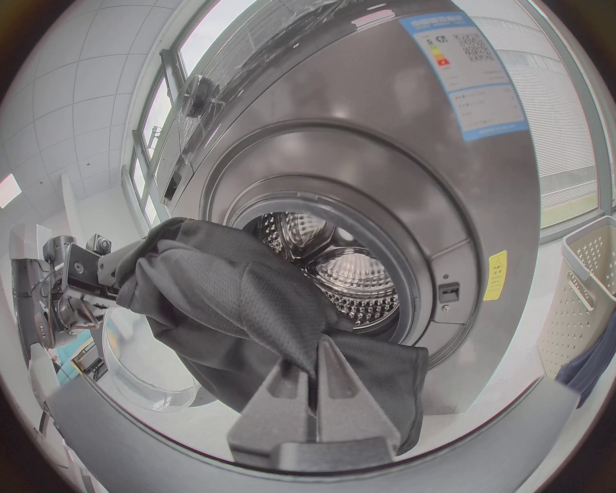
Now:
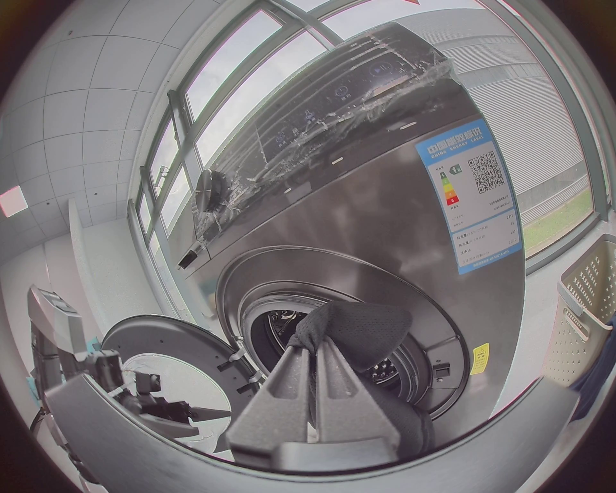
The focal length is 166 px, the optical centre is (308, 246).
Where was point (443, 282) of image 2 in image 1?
[449, 149]
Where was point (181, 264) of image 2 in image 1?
[166, 195]
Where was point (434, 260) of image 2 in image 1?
[435, 121]
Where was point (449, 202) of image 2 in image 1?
[440, 63]
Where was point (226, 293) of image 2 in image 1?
[210, 211]
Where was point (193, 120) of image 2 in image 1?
[187, 76]
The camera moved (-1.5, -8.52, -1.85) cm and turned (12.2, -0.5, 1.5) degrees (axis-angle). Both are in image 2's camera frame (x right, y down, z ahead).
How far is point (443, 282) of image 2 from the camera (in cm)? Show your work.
Same point in image 1: (449, 149)
Lens distortion: too large to triangulate
Depth by eye ≈ 11.8 cm
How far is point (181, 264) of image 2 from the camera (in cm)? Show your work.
Same point in image 1: (166, 195)
Lens distortion: too large to triangulate
Depth by eye ≈ 33.4 cm
